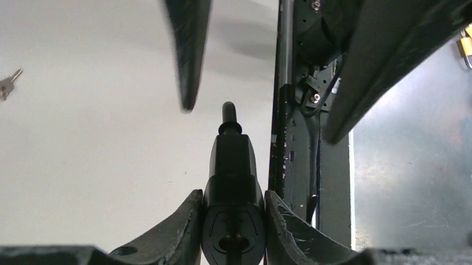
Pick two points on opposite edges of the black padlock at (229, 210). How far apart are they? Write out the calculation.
Real size ≈ 2.4 cm
Edge pixels: (204, 210), (263, 210)
Apparent size = 263 − 204 = 59 px
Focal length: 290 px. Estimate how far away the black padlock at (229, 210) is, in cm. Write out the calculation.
Distance = focal length × real size ÷ apparent size = 290 × 2.4 ÷ 59 = 11.8 cm
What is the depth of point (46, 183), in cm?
30.6
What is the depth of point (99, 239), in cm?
31.5
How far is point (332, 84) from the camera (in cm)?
46.1
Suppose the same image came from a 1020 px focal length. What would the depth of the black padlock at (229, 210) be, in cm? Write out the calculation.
Distance = focal length × real size ÷ apparent size = 1020 × 2.4 ÷ 59 = 41.5 cm
